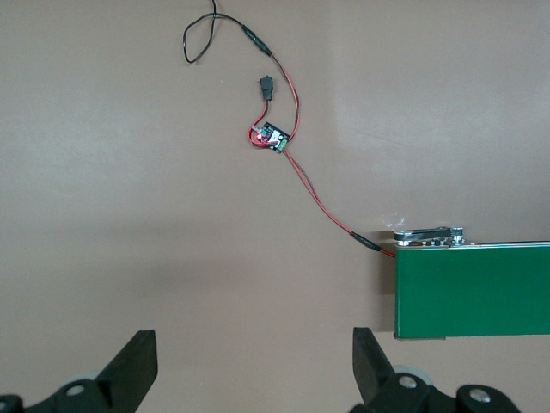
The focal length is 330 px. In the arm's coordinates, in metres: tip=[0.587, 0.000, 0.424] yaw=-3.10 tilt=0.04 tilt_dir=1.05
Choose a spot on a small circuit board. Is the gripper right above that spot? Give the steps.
Small circuit board: pixel (273, 137)
Going straight down, the gripper lands at: (277, 214)
Error right in the picture: about -0.003 m
Error up in the picture: about 0.134 m
Picture right, in the arm's axes = (cos(yaw), sin(yaw)) = (cos(-3.10), sin(-3.10)) = (-0.999, -0.042)
Picture up, in the arm's axes = (-sin(yaw), cos(yaw)) = (0.042, -0.999)
Move = error right * picture right + error up * picture up = -0.003 * (-0.999, -0.042) + 0.134 * (0.042, -0.999) = (0.009, -0.134) m
Target = tip + move = (0.587, 0.000) + (0.009, -0.134) = (0.596, -0.134) m
Distance to move = sqrt(0.009^2 + (-0.134)^2) = 0.134 m
Lined up (within 0.02 m)? 0.134 >= 0.02, so no
